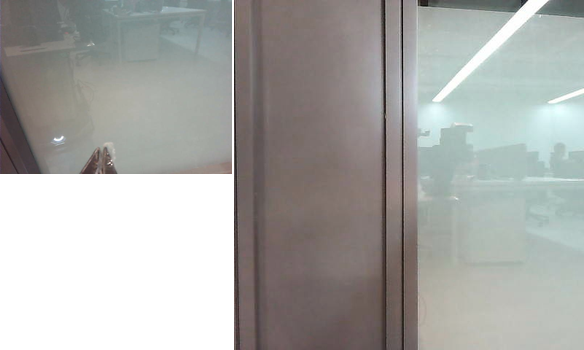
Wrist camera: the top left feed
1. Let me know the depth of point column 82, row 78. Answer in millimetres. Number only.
322
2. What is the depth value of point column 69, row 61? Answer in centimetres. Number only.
30.4
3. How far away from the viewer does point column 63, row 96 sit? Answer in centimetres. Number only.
33.4
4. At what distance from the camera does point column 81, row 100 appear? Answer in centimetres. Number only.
34.3
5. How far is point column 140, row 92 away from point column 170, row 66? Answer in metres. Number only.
0.082
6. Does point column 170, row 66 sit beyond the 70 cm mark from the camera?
no
